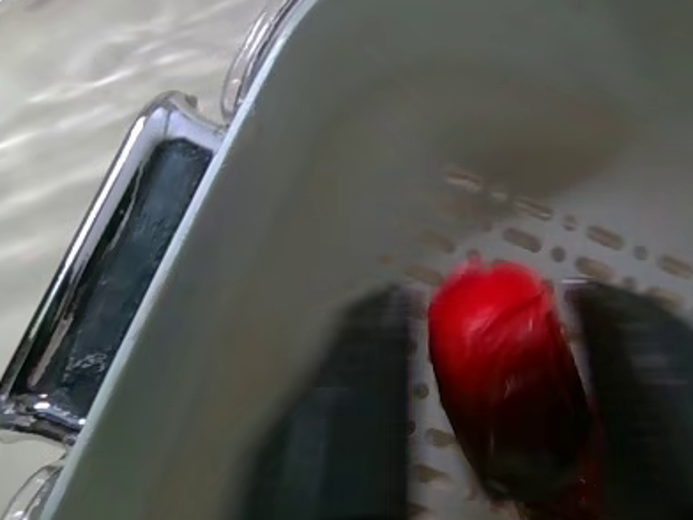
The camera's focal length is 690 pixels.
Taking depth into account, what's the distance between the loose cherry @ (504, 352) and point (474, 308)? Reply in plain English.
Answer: Estimated: 0.7 centimetres.
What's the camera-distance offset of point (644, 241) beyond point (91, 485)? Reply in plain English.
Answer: Close to 4.2 centimetres.
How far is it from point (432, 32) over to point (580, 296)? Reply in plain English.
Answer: That's roughly 4.6 centimetres.
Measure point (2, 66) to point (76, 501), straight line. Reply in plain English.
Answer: ~11.7 centimetres
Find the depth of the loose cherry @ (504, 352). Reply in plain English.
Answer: It's roughly 8.6 centimetres from the lens.
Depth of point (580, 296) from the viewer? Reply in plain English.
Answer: Estimated at 9.1 centimetres.
